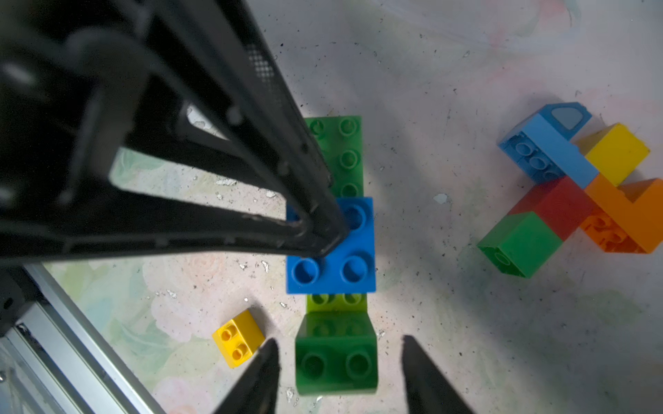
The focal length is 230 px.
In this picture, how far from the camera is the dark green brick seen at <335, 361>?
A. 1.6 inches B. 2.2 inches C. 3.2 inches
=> C.
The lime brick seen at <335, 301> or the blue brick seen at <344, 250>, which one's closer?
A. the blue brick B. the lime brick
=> A.
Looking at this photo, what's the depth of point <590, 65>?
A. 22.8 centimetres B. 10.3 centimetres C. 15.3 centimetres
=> A.
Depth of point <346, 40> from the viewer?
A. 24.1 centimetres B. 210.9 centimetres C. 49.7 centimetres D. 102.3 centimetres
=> A.
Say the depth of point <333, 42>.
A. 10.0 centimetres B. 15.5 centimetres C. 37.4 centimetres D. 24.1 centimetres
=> D.
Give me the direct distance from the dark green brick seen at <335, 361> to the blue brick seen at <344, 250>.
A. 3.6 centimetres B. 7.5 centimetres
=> A.
